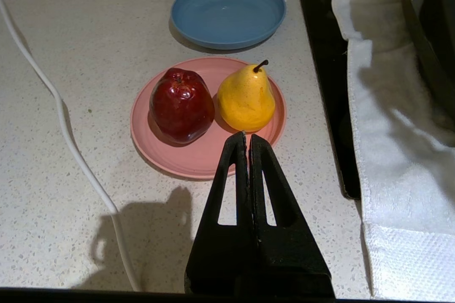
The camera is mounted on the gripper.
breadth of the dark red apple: 2.6 inches
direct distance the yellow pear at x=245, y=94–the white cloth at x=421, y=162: 8.4 inches
